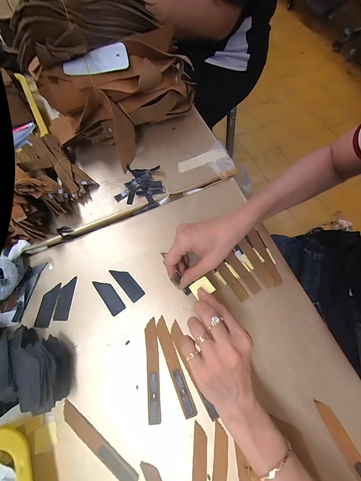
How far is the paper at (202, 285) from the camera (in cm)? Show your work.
Endpoints: (192, 294), (211, 282)
Real size ≈ 2.9 cm
Size in the image = sqrt((211 - 192)^2 + (294 - 282)^2) = 22 px
Focal length ≈ 200 px
Depth = focal length * real size / size in the image = 200 * 2.9 / 22 = 26.4 cm
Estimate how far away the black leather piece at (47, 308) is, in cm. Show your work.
Endpoints: (57, 284), (43, 328)
Real size ≈ 7.3 cm
Size in the image = sqrt((57 - 43)^2 + (328 - 284)^2) = 46 px
Depth = focal length * real size / size in the image = 200 * 7.3 / 46 = 31.7 cm
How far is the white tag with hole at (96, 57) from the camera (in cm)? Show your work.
Endpoints: (62, 70), (127, 54)
Real size ≈ 11.0 cm
Size in the image = sqrt((127 - 62)^2 + (70 - 54)^2) = 67 px
Depth = focal length * real size / size in the image = 200 * 11.0 / 67 = 32.8 cm
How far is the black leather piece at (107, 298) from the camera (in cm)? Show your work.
Endpoints: (93, 281), (115, 315)
Real size ≈ 6.4 cm
Size in the image = sqrt((115 - 93)^2 + (315 - 281)^2) = 40 px
Depth = focal length * real size / size in the image = 200 * 6.4 / 40 = 32.0 cm
